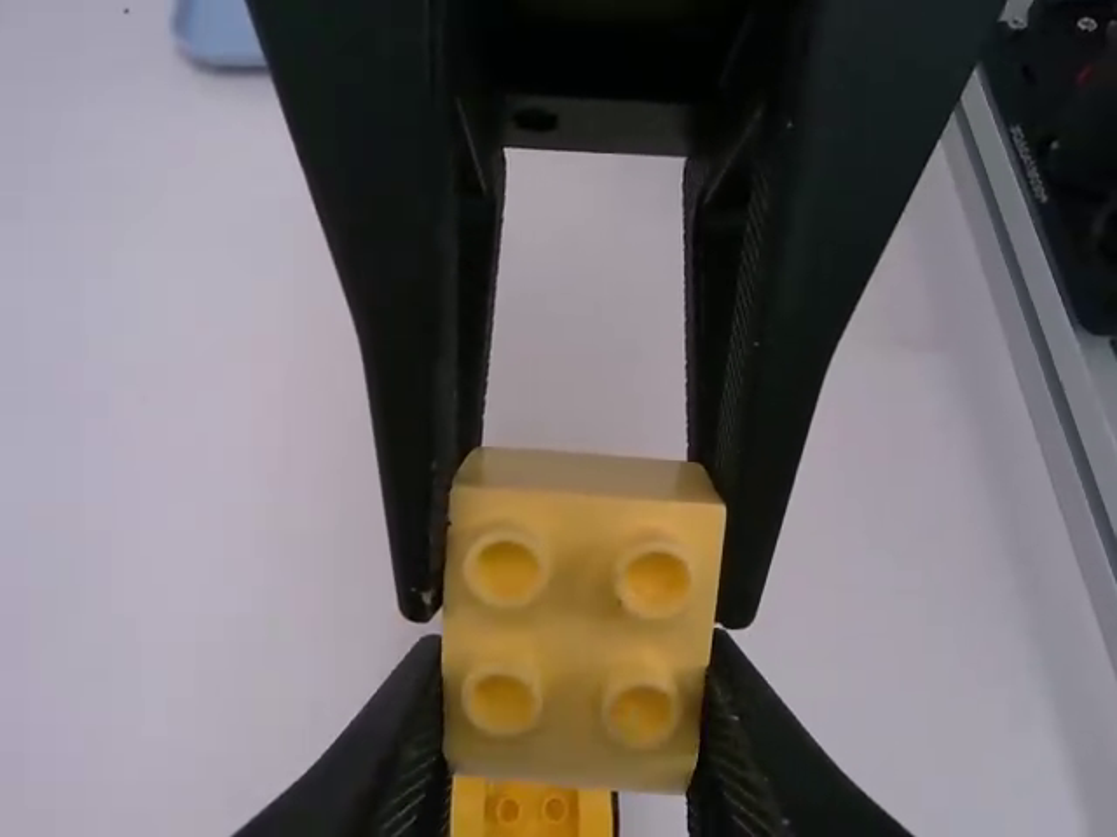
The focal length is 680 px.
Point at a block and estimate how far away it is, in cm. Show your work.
Location: (583, 619)
Edges: (561, 785), (594, 455)
Size in the image = √((594 − 561)² + (785 − 455)²) = 332 px
Physical size ≈ 4.0 cm
Distance = focal length × physical size / size in the image = 680 × 4.0 / 332 = 8.2 cm
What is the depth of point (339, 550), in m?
0.293
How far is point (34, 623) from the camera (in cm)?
27.6
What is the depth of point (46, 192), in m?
0.365
